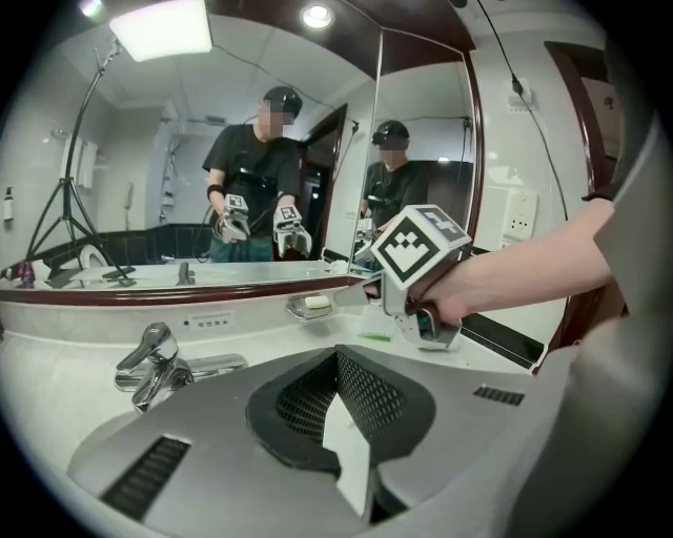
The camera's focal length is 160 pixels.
range pixel 448,286 to the dish located at 303,309:
0.293 meters
closer to viewer the dish located at 303,309 vs pixel 343,165:
the dish located at 303,309
camera range to pixel 348,299:
0.249 meters
